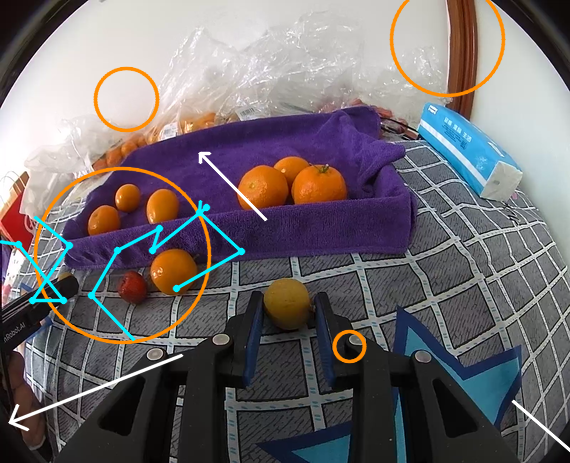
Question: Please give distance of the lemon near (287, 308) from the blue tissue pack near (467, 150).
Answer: The lemon near (287, 308) and the blue tissue pack near (467, 150) sit about 264 millimetres from each other.

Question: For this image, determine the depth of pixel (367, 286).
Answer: Pixel (367, 286) has a depth from the camera of 131 millimetres.

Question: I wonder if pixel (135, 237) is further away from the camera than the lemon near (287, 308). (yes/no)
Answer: Yes

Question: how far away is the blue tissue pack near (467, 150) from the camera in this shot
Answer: Seen from the camera, the blue tissue pack near (467, 150) lies at a depth of 177 millimetres.

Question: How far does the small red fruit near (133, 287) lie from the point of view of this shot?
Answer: The small red fruit near (133, 287) has a depth from the camera of 125 millimetres.

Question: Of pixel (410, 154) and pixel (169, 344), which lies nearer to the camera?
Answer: Of pixel (410, 154) and pixel (169, 344), nearest the camera position is pixel (169, 344).

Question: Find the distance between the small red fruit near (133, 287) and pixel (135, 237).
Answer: The small red fruit near (133, 287) and pixel (135, 237) sit about 37 millimetres from each other.

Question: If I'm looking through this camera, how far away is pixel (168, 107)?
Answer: The range from the camera to pixel (168, 107) is 312 millimetres.

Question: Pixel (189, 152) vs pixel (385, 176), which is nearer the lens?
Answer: Of pixel (385, 176) and pixel (189, 152), the one nearer the lens is pixel (385, 176).

